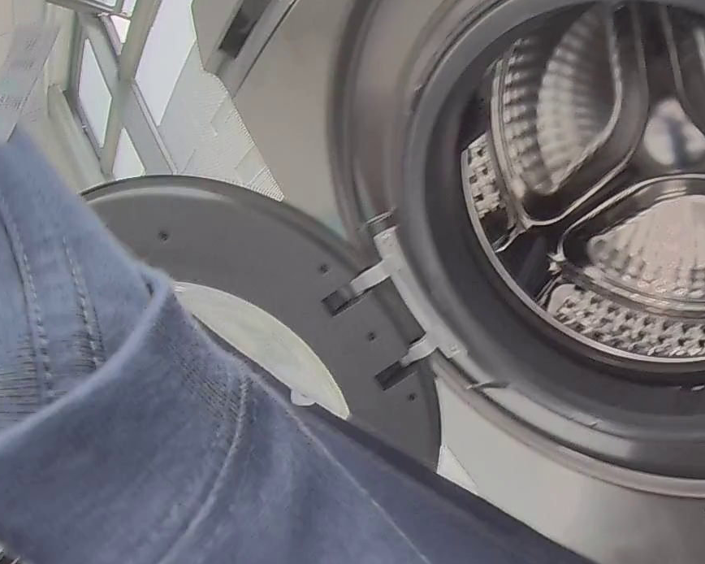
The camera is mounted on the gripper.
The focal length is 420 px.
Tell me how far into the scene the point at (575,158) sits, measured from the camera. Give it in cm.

approx. 47.4 centimeters

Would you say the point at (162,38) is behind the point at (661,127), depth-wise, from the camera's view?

yes

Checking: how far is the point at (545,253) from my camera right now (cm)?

approx. 55.1 centimeters

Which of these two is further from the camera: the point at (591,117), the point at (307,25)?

the point at (591,117)

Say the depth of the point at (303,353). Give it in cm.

approx. 35.1 centimeters

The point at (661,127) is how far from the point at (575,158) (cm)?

approx. 12.5 centimeters

